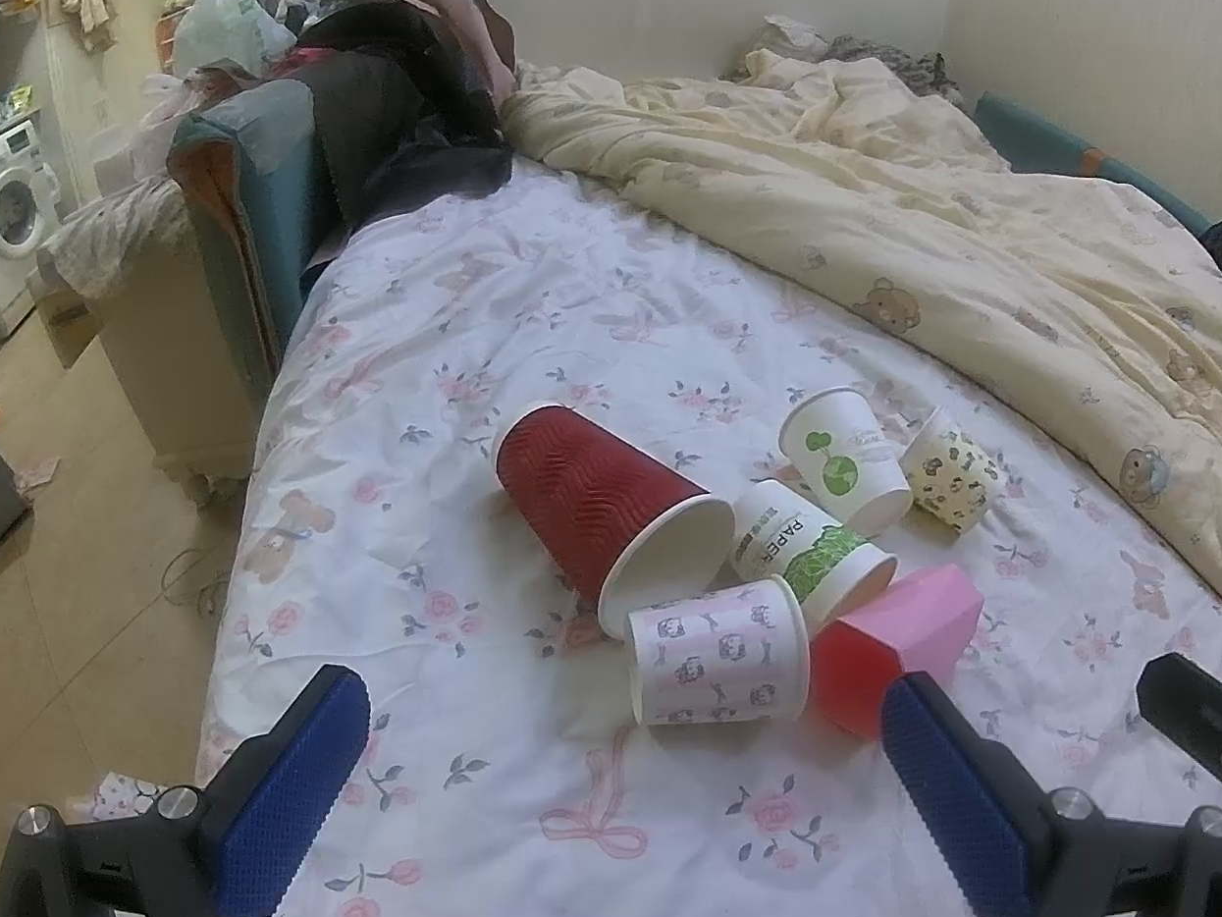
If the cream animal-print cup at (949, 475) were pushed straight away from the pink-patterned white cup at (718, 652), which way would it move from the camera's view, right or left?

right

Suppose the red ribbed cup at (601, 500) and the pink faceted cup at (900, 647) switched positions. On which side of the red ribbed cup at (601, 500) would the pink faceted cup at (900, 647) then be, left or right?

left

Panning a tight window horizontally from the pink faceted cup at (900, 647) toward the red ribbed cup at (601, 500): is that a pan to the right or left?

left

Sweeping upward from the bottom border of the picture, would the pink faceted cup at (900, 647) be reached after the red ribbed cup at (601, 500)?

no

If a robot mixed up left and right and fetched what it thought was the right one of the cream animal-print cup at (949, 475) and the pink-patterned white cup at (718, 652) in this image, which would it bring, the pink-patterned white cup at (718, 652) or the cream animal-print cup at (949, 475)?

the pink-patterned white cup

